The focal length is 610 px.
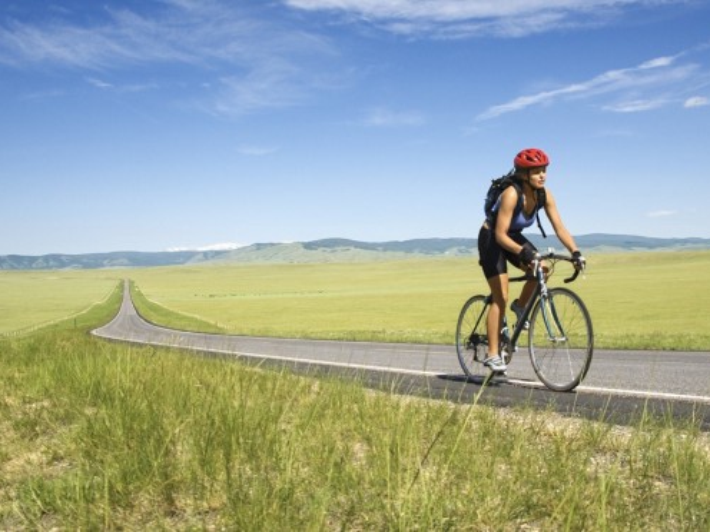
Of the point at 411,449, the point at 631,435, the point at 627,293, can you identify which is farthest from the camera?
the point at 627,293

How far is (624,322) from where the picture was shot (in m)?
28.6

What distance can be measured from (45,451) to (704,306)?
1506 inches

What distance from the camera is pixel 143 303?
73767 mm

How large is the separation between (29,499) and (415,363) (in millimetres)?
7824

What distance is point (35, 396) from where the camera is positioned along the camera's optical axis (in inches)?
220

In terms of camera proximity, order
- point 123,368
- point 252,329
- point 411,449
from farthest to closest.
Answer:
point 252,329, point 123,368, point 411,449

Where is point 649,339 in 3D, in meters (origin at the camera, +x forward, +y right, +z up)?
(13.81, 6.79, -1.71)

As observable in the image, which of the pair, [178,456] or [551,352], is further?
[551,352]

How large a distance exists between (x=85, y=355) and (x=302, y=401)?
368 centimetres

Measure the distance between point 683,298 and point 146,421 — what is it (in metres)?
44.9

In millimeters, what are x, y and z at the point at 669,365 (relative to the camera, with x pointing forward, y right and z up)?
(8612, 4531, -1437)

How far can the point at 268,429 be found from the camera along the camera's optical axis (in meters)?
3.72

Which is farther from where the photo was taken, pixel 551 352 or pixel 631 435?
pixel 551 352

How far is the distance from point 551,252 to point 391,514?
13.5 feet

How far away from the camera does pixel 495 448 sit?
3.32 metres

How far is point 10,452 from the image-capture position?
4.04 meters

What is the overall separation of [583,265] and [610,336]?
1083 centimetres

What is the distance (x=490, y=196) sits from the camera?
6.55 metres

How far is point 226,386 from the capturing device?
204 inches

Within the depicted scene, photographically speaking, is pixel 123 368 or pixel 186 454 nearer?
pixel 186 454

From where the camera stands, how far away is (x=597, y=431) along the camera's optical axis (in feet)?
12.3

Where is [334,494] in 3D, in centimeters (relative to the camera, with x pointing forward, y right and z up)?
(287, -9, -107)
